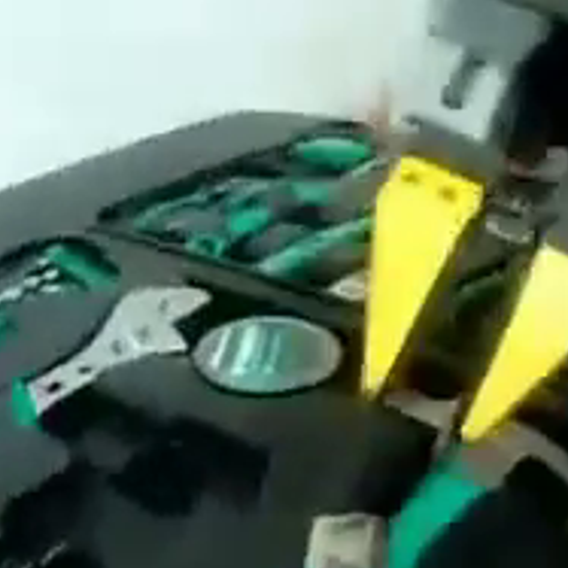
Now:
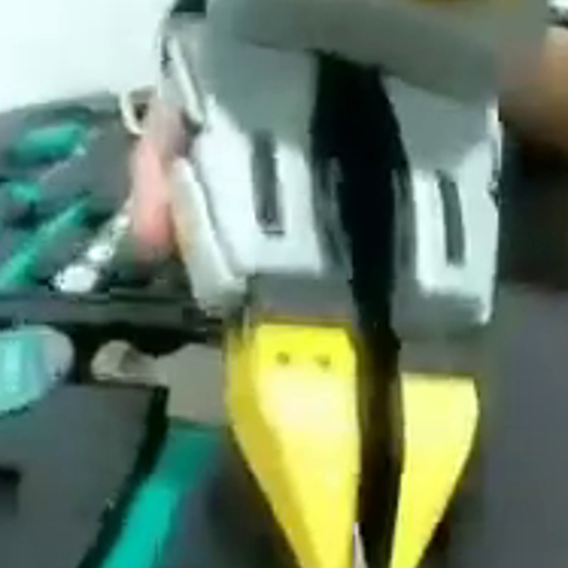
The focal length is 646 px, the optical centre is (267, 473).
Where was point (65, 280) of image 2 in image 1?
[341, 289]
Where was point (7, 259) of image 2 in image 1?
[280, 249]
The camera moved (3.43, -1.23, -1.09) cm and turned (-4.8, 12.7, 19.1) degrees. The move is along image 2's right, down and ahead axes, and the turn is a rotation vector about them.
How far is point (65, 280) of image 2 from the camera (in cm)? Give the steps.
Same point in image 1: (341, 289)
Lens distortion: too large to triangulate
Estimated depth ≈ 28.8 cm
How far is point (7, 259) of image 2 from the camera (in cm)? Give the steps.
Same point in image 1: (280, 249)
Lens distortion: too large to triangulate
Estimated depth ≈ 31.5 cm
